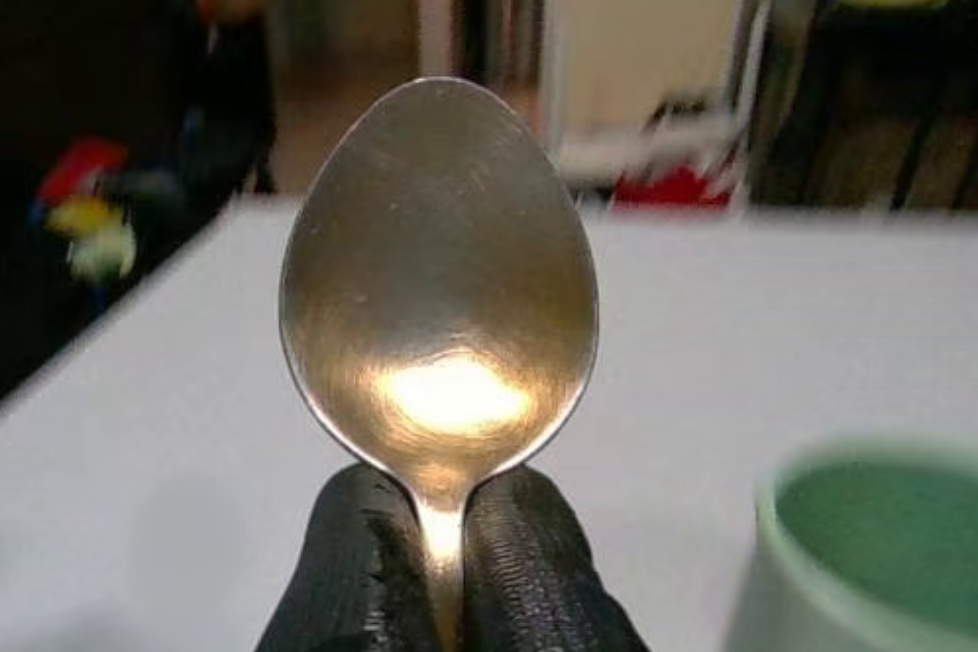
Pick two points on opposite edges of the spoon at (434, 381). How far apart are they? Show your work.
Actual size ≈ 4.2 cm
Opposite edges: (332, 435), (598, 296)
Size in the image = √((598 − 332)² + (435 − 296)²) = 300 px
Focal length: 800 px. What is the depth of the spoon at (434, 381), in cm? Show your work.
Distance = focal length × actual size ÷ size in the image = 800 × 4.2 ÷ 300 = 11.2 cm
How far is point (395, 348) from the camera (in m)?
0.110
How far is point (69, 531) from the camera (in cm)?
33.0
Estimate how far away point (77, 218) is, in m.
1.185
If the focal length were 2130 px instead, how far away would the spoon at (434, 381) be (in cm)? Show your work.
Distance = focal length × actual size ÷ size in the image = 2130 × 4.2 ÷ 300 = 29.8 cm
